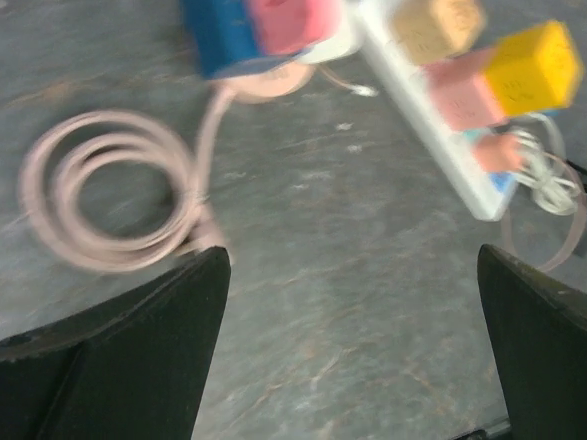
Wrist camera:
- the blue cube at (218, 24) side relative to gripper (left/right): left
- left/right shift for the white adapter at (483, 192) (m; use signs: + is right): 0.153
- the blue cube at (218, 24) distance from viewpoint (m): 0.261
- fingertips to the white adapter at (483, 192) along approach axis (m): 0.252
